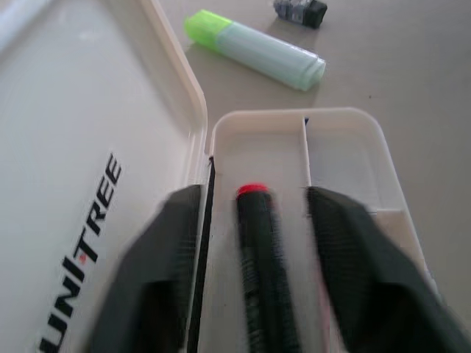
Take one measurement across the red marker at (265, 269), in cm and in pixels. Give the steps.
Physical size ≈ 1.7 cm
Opposite edges: (241, 271), (285, 268)
Size in the image = √((285 − 241)² + (271 − 268)²) = 44 px
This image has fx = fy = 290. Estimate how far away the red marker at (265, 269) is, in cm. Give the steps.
Depth = focal length × physical size / size in the image = 290 × 1.7 / 44 = 11.2 cm
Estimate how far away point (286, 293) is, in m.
0.102
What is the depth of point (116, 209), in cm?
9.0
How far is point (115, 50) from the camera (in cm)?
9.9
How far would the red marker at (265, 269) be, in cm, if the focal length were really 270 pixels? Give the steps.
Depth = focal length × physical size / size in the image = 270 × 1.7 / 44 = 10.4 cm
